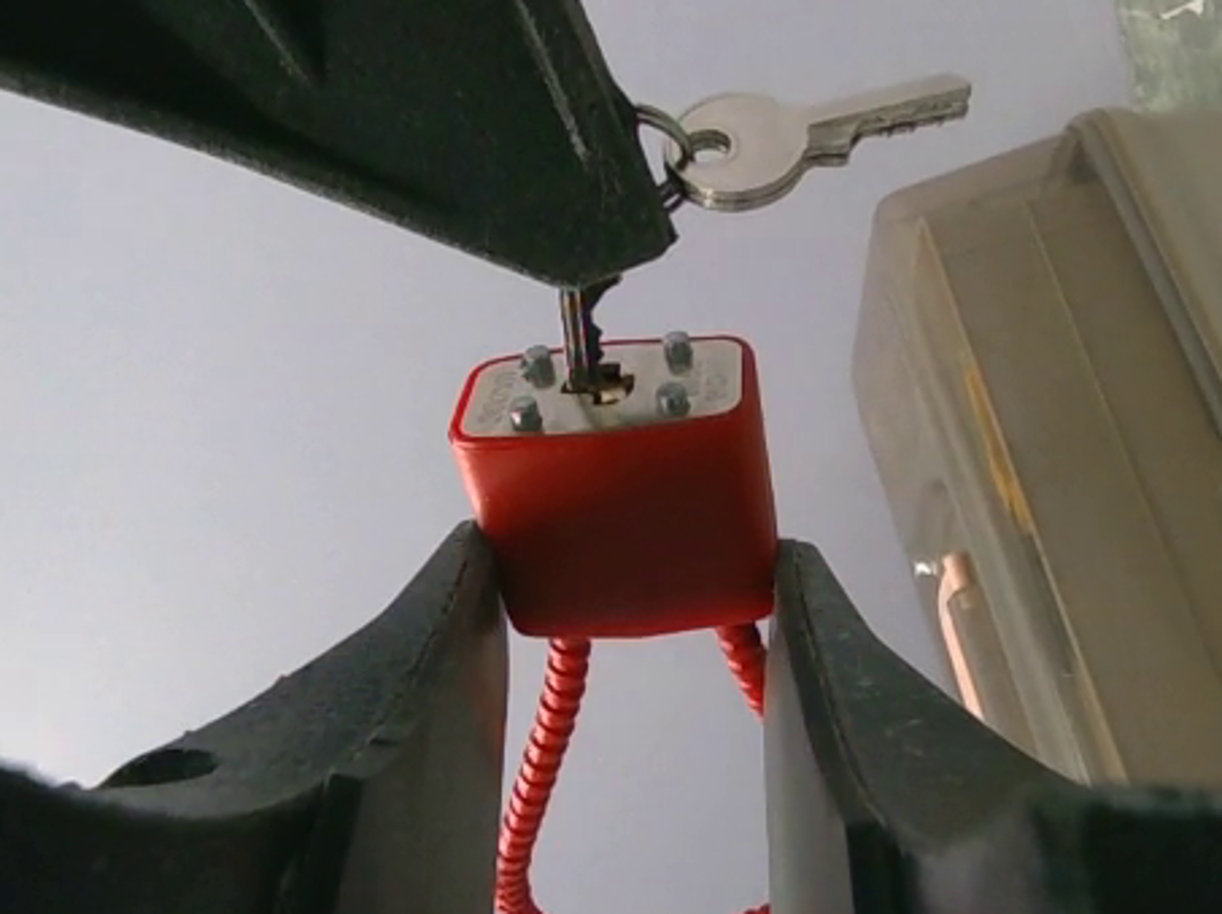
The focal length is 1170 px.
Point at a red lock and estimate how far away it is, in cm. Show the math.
Pixel: (624, 483)
Edge pixels: (476, 507), (768, 470)
Size in pixels = sqrt((768 - 476)**2 + (507 - 470)**2) = 294 px
Physical size ~ 3.2 cm
Distance from the camera = focal length * physical size / size in pixels = 1170 * 3.2 / 294 = 12.7 cm
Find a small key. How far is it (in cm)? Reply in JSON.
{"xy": [759, 138], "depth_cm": 12.2}
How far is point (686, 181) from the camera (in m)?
0.121
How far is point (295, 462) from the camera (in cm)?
65.6
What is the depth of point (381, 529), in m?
0.668
